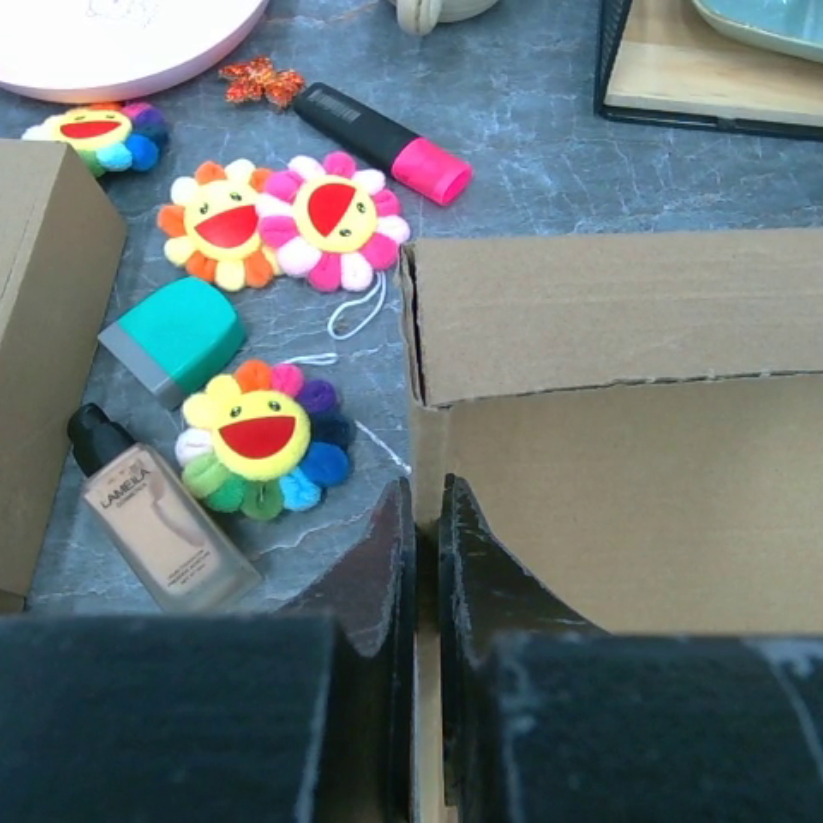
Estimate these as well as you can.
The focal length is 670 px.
Question: Would you mind estimating how wide the pink highlighter at (390, 146) is?
Answer: 2.5 centimetres

Question: How far does the paper box at (6, 239) lie from the point of view of this shot?
Answer: 25.9 centimetres

Question: Of the foundation bottle at (165, 535) and the pink highlighter at (390, 146), which lies nearer to the camera?
Answer: the foundation bottle

